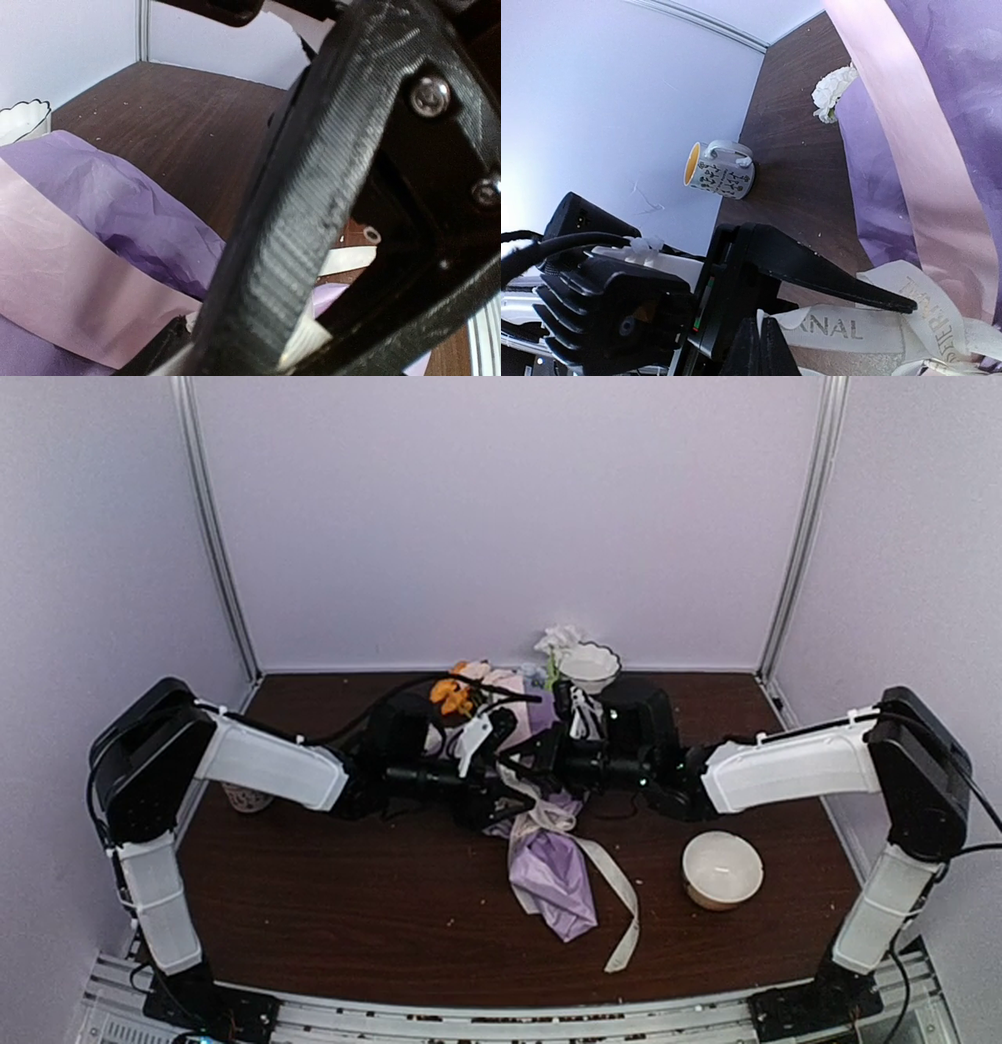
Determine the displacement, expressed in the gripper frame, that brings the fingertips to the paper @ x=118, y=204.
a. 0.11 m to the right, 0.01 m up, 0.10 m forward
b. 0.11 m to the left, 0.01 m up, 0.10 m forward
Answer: b
